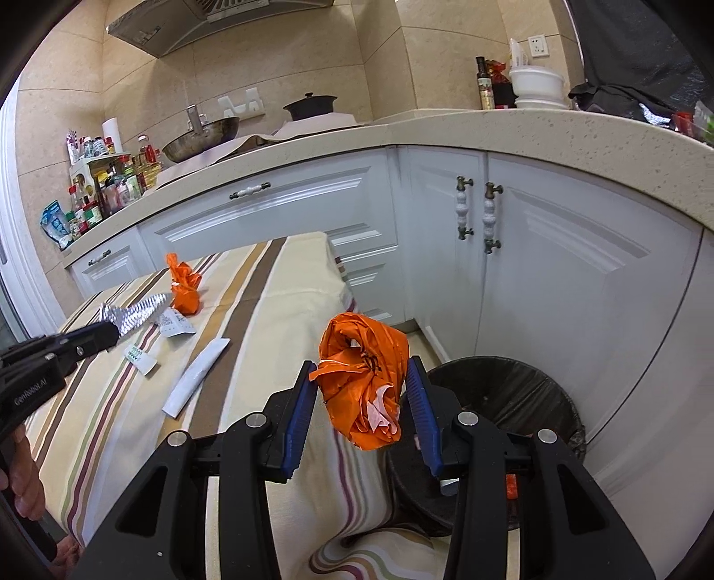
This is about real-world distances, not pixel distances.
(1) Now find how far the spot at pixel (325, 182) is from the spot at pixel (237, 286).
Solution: About 18.8 inches.
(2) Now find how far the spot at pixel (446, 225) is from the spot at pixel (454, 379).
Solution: About 13.0 inches.
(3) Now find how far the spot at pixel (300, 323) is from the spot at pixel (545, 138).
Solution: About 12.7 inches.
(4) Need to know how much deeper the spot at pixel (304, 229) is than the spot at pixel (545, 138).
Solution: About 21.7 inches.
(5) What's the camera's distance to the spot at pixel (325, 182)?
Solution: About 27.6 inches.
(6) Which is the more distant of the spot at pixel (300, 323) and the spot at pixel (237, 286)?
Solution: The spot at pixel (237, 286).
